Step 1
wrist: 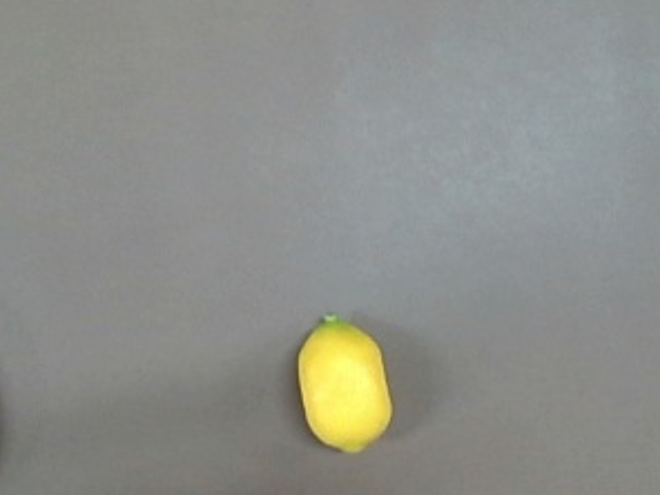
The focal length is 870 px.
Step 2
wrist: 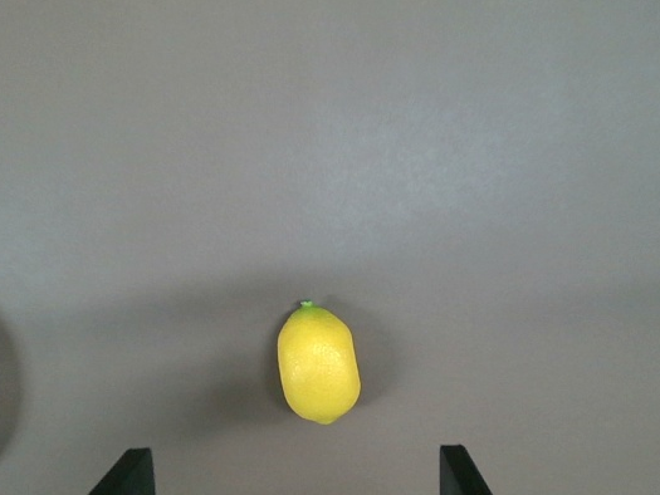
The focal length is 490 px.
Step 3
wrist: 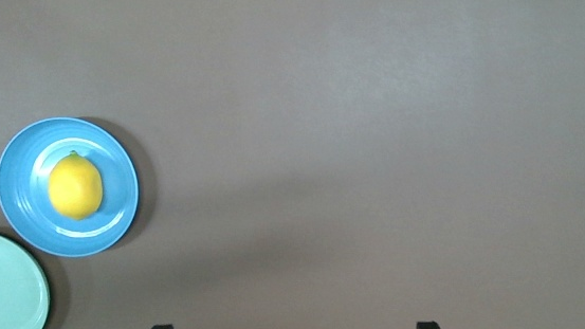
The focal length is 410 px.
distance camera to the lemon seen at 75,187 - 532 mm
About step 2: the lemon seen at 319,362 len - 94 mm
